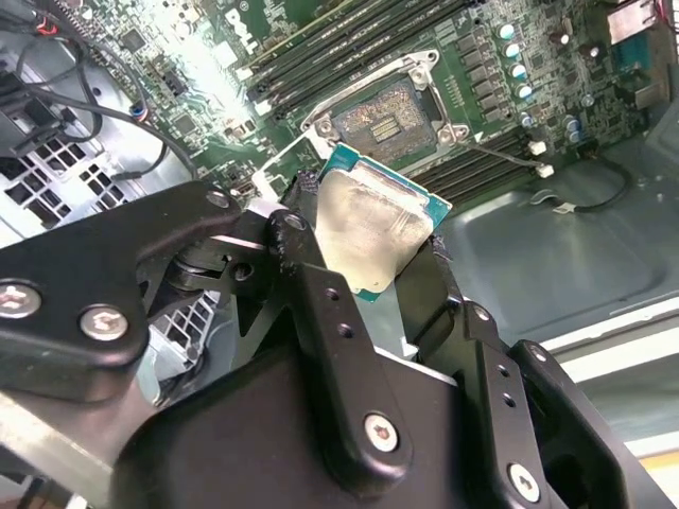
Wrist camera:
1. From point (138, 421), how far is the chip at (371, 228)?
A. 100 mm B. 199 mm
A. 100 mm
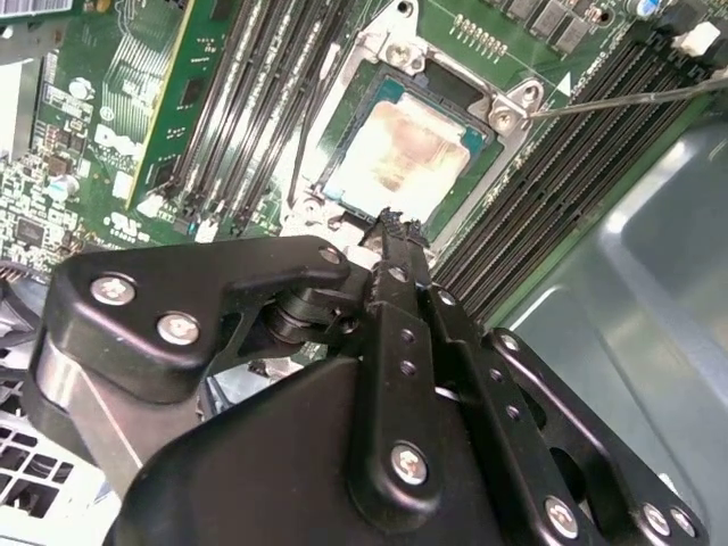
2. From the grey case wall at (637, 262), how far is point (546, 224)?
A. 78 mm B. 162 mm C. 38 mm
C. 38 mm
